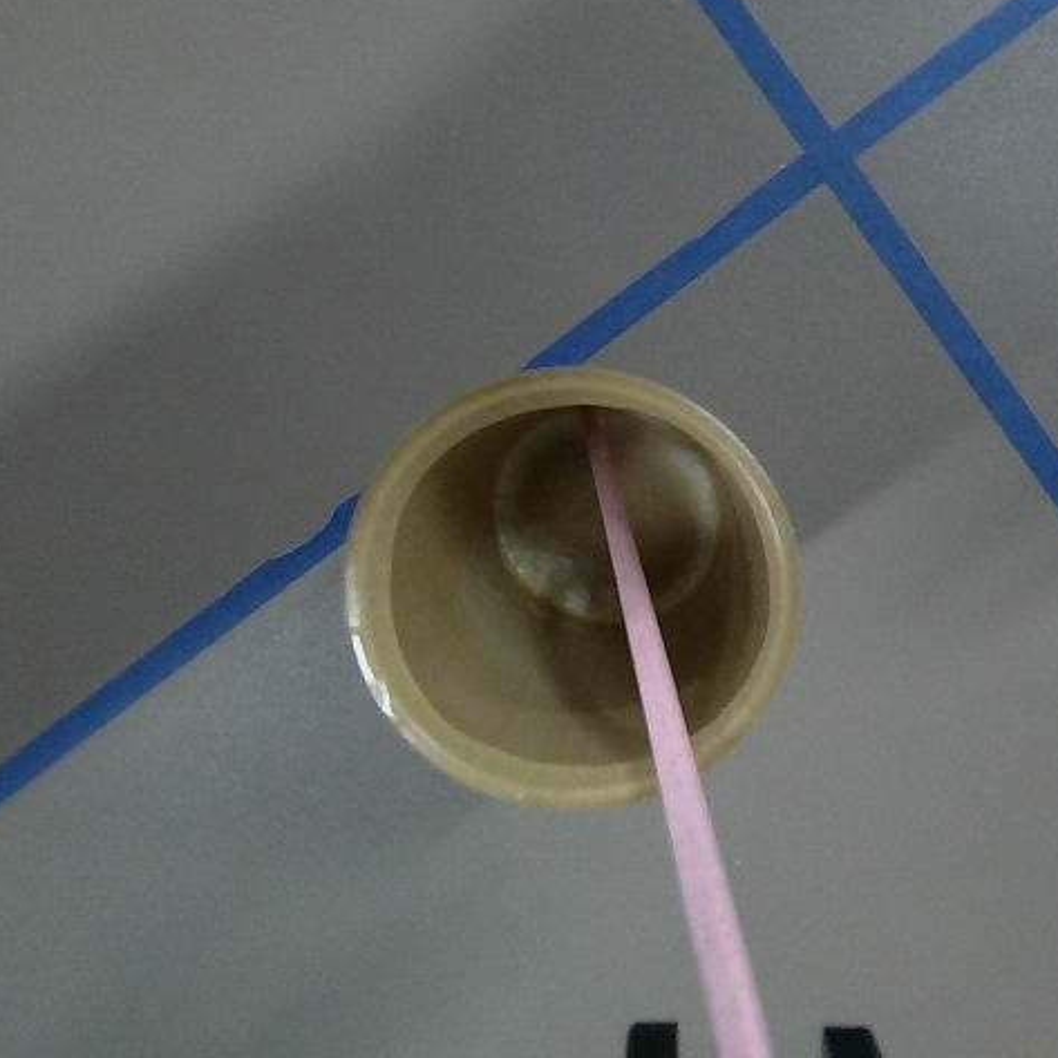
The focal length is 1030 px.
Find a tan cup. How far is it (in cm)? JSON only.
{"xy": [486, 622], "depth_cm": 25.8}
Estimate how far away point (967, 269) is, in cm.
30.3
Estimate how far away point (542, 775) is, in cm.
19.5
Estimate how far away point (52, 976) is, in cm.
33.2
